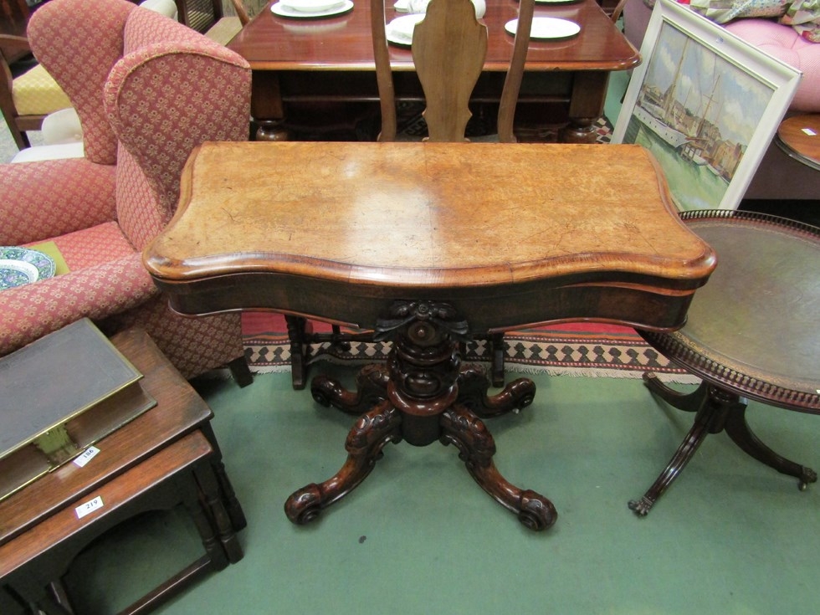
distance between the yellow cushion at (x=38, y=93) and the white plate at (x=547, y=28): 189 cm
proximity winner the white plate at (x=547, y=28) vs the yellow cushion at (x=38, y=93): the white plate
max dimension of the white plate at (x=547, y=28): 22 cm
